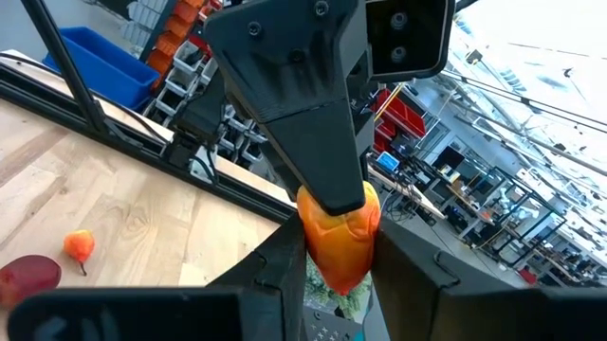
When the point at (137, 148) and the point at (484, 150) are compared by camera distance, the farther is the point at (484, 150).
The camera is separated from the point at (217, 259) by 50.3 cm.
The real-world distance between the point at (456, 178) and the point at (484, 150) is approximately 73.9 cm.
The camera depth at the point at (294, 183) is 13.1 cm.
The depth of the point at (33, 45) is 202.8 cm.
The z-distance from the camera to the point at (456, 178) is 555.6 cm.
